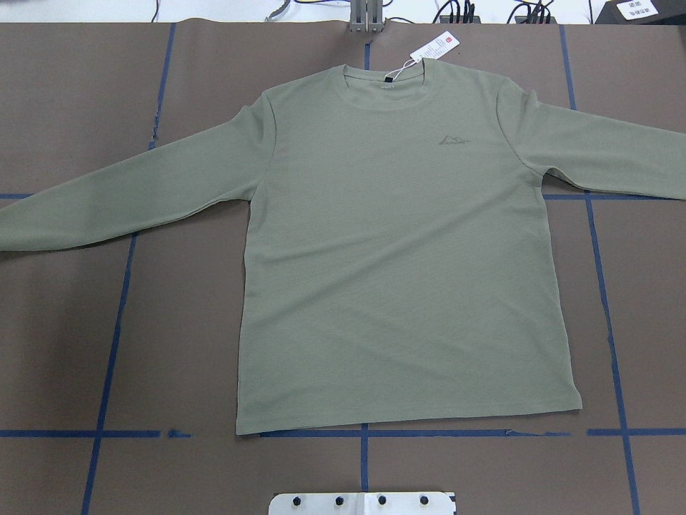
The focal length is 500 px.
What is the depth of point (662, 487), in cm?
73.7
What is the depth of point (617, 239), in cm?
87.4
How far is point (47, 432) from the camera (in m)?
0.752
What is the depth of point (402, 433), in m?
0.760
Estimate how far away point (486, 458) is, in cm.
75.1
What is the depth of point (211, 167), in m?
0.918
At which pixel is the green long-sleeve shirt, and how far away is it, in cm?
(399, 270), 85.4 cm
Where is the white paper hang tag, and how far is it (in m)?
(443, 44), 1.024 m
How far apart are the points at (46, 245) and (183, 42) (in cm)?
48.0
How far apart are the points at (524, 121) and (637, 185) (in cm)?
23.4
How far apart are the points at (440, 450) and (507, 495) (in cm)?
11.4
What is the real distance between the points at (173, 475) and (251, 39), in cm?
82.1
